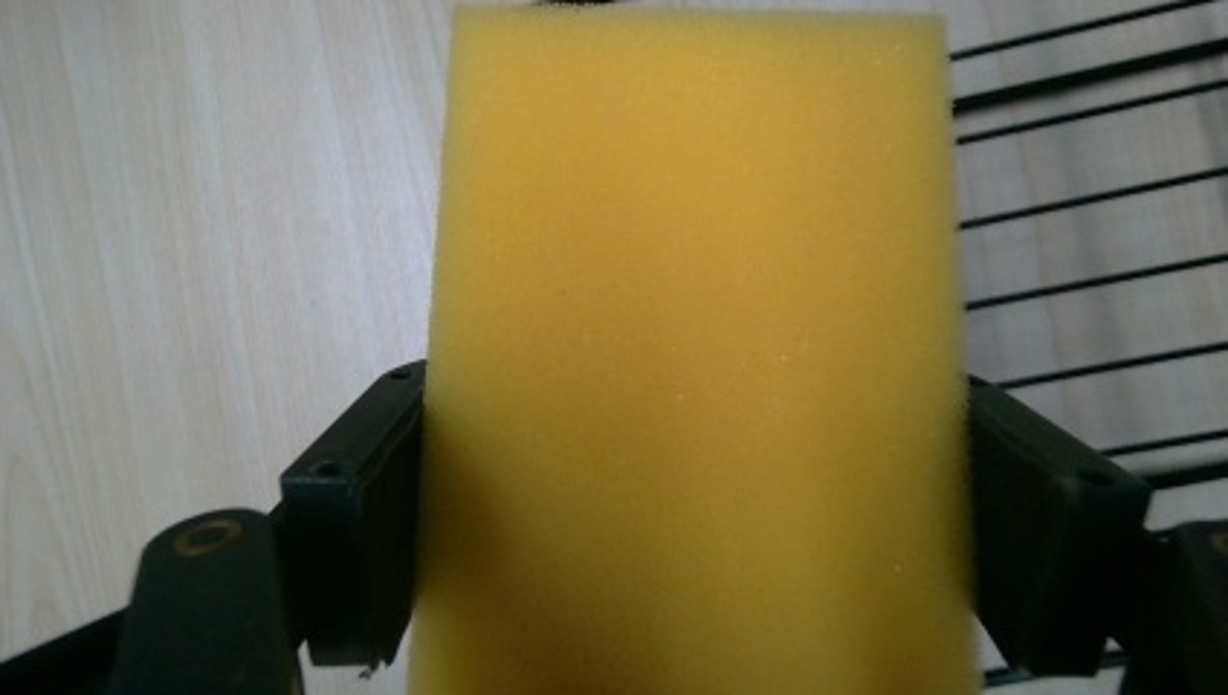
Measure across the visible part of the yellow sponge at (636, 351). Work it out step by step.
Physical size ≈ 6.0 cm
Edges: (430, 351), (957, 351)
Size in the image = 957 − 430 = 527 px
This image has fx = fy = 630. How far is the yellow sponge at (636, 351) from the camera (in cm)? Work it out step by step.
Depth = focal length × physical size / size in the image = 630 × 6.0 / 527 = 7.2 cm
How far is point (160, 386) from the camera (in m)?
0.19
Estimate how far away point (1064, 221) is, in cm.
16.3
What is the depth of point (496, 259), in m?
0.07
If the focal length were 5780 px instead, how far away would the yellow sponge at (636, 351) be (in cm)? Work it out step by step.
Depth = focal length × physical size / size in the image = 5780 × 6.0 / 527 = 65.8 cm
